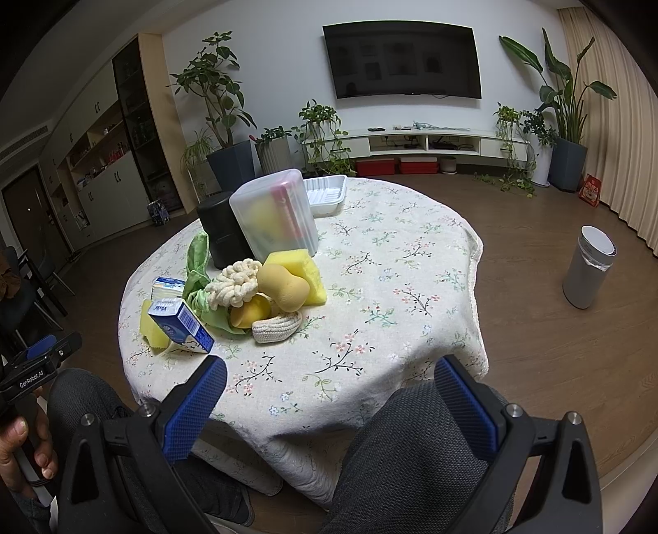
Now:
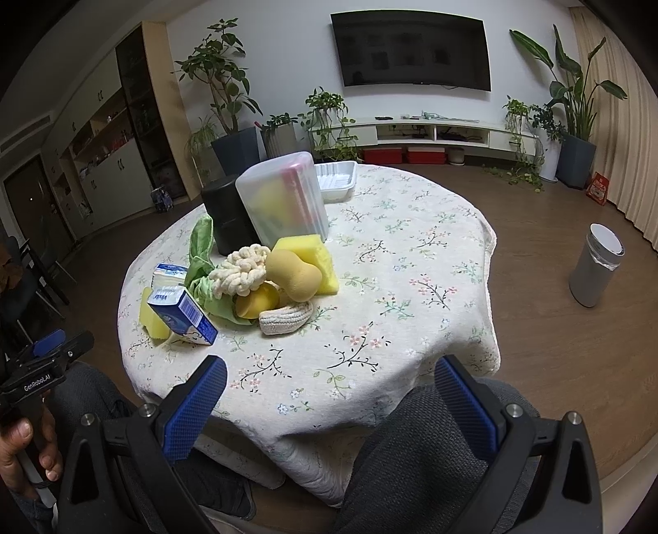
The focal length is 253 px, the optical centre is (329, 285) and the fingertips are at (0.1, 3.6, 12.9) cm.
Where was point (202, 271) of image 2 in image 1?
[199, 284]
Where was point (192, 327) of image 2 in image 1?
[190, 336]
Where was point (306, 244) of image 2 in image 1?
[294, 258]
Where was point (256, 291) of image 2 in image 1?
[248, 302]
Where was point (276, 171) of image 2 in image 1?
[267, 189]
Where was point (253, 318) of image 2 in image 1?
[246, 327]
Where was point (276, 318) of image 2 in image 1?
[268, 328]
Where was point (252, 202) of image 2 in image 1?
[245, 219]
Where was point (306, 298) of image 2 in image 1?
[295, 309]
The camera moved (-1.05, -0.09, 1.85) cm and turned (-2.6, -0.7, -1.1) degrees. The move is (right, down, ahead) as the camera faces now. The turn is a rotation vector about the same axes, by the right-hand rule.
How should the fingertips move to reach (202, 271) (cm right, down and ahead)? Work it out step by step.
In image 1: (199, 284)
Lens distortion: small
With the camera's turn undone = (199, 284) rotated by (2.6, 0.7, 1.1) degrees = (203, 270)
Disparity in x = 203 - 202 = 1 px, too small to triangulate
Depth by eye ≈ 28.9 cm
Right of the camera ≈ -16.0 cm
Down from the camera ≈ -1.8 cm
From the fingertips = (right, down, depth) - fingertips = (-16.0, -1.8, 28.9) - (0.1, 3.6, 12.9) = (-16.1, -5.4, 16.0) cm
Would the fingertips close on that exact spot? no
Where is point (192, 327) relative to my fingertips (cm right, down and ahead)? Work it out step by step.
In image 1: (190, 336)
Lens distortion: too large to triangulate
Depth by eye ≈ 23.0 cm
Right of the camera ≈ -14.1 cm
Down from the camera ≈ 4.3 cm
From the fingertips = (right, down, depth) - fingertips = (-14.1, 4.3, 23.0) - (0.1, 3.6, 12.9) = (-14.2, 0.7, 10.1) cm
Would the fingertips close on that exact spot? no
